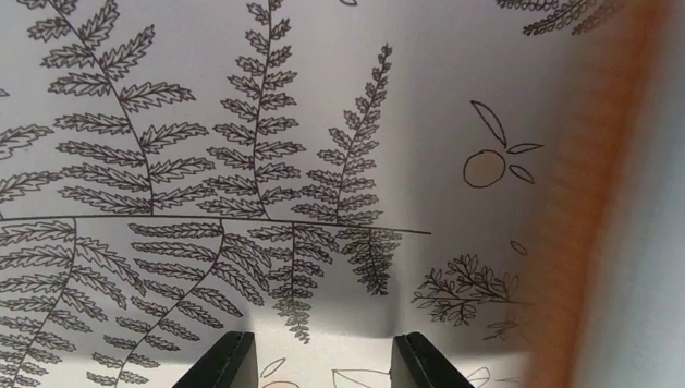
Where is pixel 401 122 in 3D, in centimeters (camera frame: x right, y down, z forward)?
(1.0, -1.3, 8.4)

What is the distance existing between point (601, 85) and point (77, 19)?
0.293ft

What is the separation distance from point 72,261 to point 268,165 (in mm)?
40

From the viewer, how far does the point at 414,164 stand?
0.288 ft

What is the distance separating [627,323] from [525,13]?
75 mm

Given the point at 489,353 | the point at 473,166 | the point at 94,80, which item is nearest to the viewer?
the point at 94,80

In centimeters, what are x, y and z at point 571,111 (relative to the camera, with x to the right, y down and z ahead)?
(4.3, -1.5, 9.0)

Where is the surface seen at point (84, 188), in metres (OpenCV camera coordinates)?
(-0.044, -0.001, 0.077)

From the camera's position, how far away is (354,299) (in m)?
0.098

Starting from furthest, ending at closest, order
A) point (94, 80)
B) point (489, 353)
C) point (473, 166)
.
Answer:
1. point (489, 353)
2. point (473, 166)
3. point (94, 80)

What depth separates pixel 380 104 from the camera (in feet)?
0.267

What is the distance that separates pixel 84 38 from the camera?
6.7cm

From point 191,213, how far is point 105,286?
0.88 inches

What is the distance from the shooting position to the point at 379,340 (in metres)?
0.105

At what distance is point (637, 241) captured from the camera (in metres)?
0.101

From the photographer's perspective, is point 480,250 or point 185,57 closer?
point 185,57

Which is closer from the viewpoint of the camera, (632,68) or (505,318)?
(632,68)

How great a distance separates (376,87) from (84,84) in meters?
0.047

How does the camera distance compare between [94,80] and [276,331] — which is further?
[276,331]

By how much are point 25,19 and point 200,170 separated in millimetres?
34

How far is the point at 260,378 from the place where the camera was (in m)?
0.103

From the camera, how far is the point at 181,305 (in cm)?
9.1

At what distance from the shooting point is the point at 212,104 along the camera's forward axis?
75 millimetres
